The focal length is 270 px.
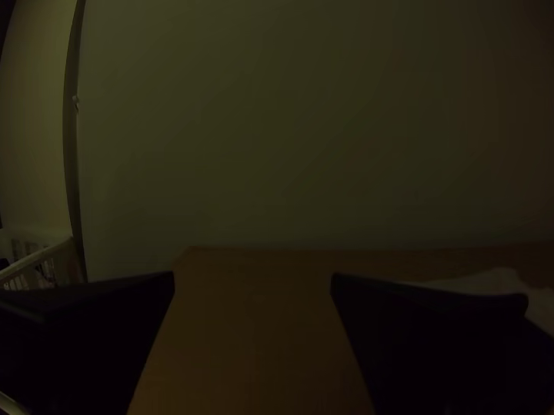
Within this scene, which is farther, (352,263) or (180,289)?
(352,263)

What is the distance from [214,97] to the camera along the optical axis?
53.9cm

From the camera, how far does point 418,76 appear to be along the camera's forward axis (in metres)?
0.503

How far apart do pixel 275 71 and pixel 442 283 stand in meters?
0.523

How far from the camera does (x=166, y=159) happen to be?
0.574 meters

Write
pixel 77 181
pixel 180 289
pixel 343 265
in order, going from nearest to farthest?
1. pixel 180 289
2. pixel 343 265
3. pixel 77 181

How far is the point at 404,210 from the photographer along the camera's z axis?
573 mm

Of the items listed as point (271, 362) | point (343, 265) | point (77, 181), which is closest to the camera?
point (271, 362)

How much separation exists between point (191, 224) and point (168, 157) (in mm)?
168

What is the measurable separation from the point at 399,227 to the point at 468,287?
0.256 metres

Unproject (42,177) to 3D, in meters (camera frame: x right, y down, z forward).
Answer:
(-0.746, -0.103, 0.603)

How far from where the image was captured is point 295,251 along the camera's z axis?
1.755ft

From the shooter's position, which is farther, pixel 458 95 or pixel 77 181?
pixel 77 181

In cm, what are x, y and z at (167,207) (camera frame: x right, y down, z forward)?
(-26.1, -0.1, 59.9)

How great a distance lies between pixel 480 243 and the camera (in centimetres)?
57.0

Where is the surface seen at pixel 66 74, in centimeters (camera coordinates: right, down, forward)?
(-59.6, -39.4, 51.5)

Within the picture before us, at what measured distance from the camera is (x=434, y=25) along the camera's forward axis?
46.3 centimetres

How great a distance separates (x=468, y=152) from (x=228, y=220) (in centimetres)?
62.1

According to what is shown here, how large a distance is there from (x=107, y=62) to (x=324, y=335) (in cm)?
77.0

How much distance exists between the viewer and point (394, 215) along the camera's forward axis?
22.70 inches

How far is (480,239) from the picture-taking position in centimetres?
56.9

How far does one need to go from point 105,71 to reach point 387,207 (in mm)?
788

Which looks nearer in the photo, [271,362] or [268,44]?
[271,362]
